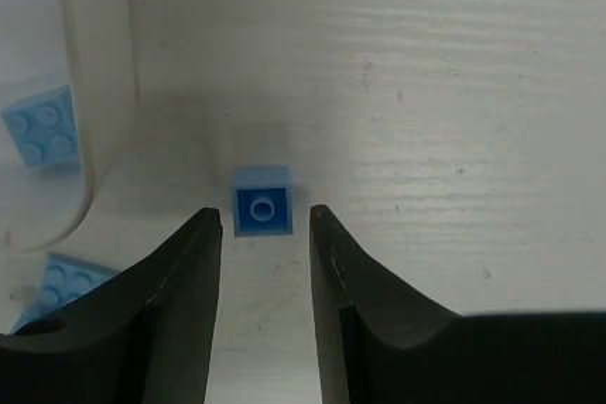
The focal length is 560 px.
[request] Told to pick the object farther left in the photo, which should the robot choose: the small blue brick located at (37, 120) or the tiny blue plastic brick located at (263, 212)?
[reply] the small blue brick
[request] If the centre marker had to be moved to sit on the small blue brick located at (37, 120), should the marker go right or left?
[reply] left
